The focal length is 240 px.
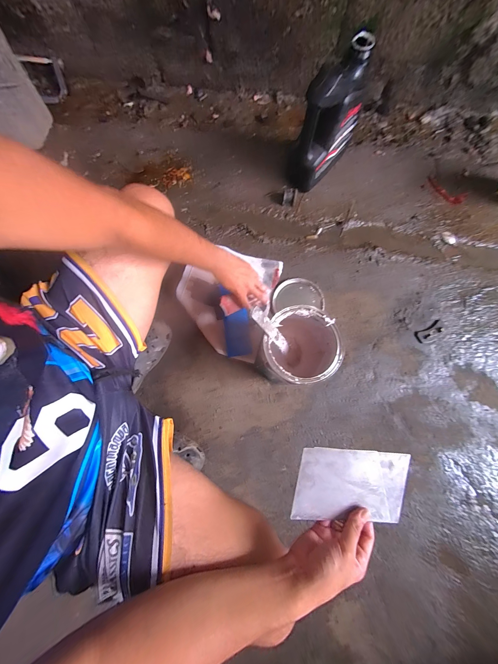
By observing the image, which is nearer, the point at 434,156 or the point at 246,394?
the point at 246,394

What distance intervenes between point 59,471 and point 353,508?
1.236 ft

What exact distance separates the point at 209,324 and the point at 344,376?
15.99 inches

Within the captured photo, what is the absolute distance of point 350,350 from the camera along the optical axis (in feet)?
2.244

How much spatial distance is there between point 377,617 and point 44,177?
986mm

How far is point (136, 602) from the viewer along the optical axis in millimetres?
282

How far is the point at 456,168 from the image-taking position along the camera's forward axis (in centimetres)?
76.7

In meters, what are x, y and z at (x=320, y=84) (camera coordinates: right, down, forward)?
(0.155, -0.532, 0.518)

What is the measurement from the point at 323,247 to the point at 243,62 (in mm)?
680

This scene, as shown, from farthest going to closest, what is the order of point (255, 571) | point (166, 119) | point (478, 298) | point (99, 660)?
point (166, 119)
point (478, 298)
point (255, 571)
point (99, 660)

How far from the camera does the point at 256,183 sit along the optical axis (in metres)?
0.782

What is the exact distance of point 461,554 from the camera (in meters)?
0.581

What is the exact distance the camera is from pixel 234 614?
272 millimetres

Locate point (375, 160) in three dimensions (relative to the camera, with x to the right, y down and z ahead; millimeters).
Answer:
(409, -557, 778)

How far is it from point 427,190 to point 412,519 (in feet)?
3.080

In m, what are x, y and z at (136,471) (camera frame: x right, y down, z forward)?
(-0.174, 0.216, 0.372)

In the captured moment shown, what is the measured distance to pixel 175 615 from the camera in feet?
0.884

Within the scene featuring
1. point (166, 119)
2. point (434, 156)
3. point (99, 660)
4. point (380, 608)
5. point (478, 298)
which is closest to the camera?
point (99, 660)

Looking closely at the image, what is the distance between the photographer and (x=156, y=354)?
655mm

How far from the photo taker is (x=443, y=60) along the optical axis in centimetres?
71.5

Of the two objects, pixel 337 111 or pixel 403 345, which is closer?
pixel 337 111

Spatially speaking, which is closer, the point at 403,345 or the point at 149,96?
the point at 403,345

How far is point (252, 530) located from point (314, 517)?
0.099 metres
